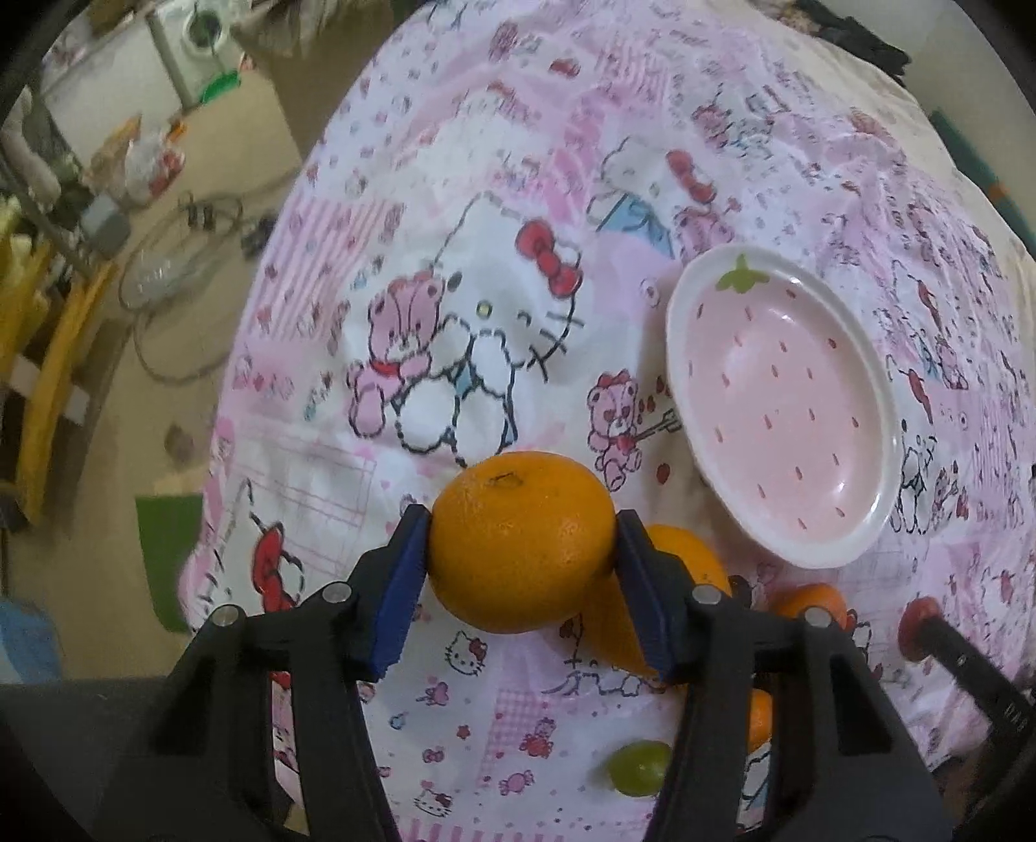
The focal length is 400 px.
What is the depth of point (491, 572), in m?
0.095
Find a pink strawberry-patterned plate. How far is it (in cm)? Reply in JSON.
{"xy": [778, 384], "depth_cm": 20.8}
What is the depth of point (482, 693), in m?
0.133
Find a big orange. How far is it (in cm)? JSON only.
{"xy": [523, 530], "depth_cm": 9.8}
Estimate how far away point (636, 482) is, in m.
0.173
